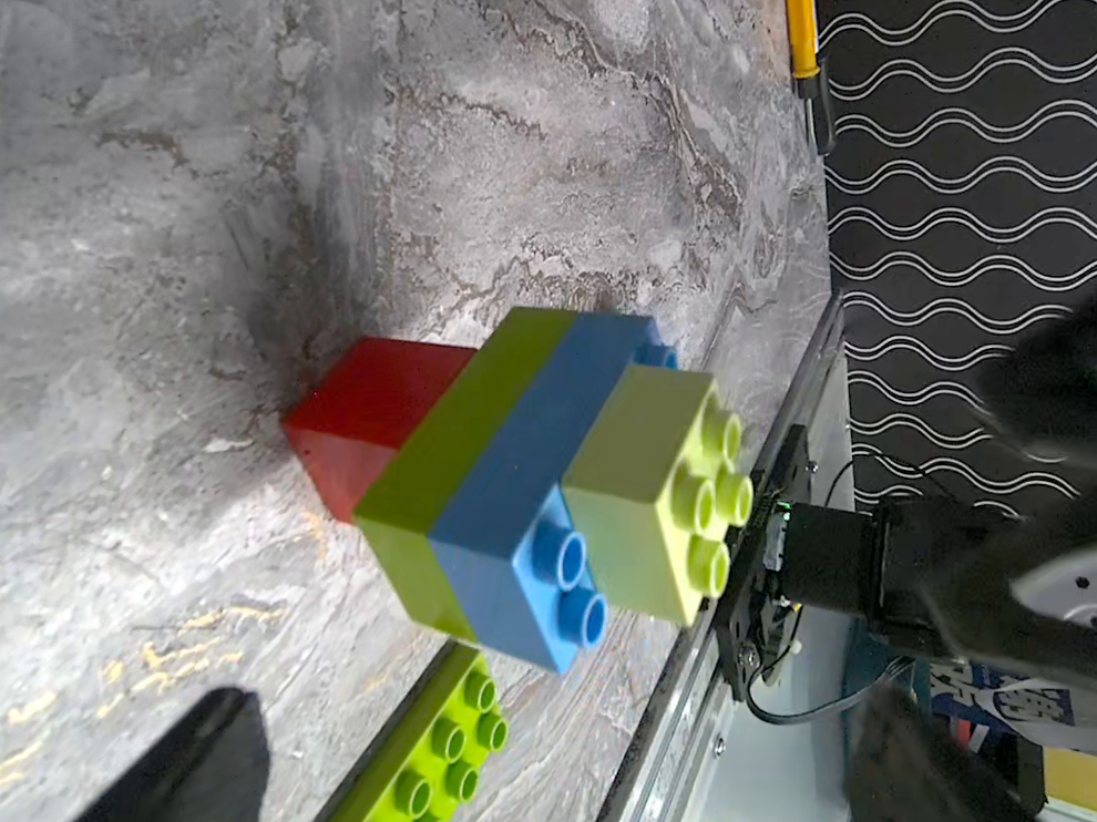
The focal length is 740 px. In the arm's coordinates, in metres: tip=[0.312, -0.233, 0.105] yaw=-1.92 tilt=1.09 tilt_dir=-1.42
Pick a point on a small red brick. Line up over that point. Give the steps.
Small red brick: at (368, 420)
Going straight down, the gripper lands at: (135, 581)
Error right in the image ≈ 0.040 m
Error up in the image ≈ 0.026 m
Image right, in the arm's axes = (cos(yaw), sin(yaw)) = (cos(-1.92), sin(-1.92)) = (-0.342, -0.940)
Image up, in the arm's axes = (-sin(yaw), cos(yaw)) = (0.940, -0.342)
Move = error right · image right + error up · image up = 0.040 · (-0.342, -0.940) + 0.026 · (0.940, -0.342) = (0.011, -0.046) m
New position = tip + move = (0.312, -0.233) + (0.011, -0.046) = (0.323, -0.279) m
Length of the move = √(0.011² + (-0.046)²) = 0.047 m
Lined up before moving (within 0.02 m)? 0.047 ≥ 0.02, so no
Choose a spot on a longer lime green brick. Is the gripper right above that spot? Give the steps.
Longer lime green brick: at (434, 464)
Going straight down, the gripper lands at: (135, 581)
Error right in the image ≈ 0.031 m
Error up in the image ≈ 0.021 m
Image right, in the arm's axes = (cos(yaw), sin(yaw)) = (cos(-1.92), sin(-1.92)) = (-0.342, -0.940)
Image up, in the arm's axes = (-sin(yaw), cos(yaw)) = (0.940, -0.342)
Move = error right · image right + error up · image up = 0.031 · (-0.342, -0.940) + 0.021 · (0.940, -0.342) = (0.009, -0.036) m
New position = tip + move = (0.312, -0.233) + (0.009, -0.036) = (0.321, -0.269) m
Length of the move = √(0.009² + (-0.036)²) = 0.037 m
Lined up (within 0.02 m)? 0.037 ≥ 0.02, so no
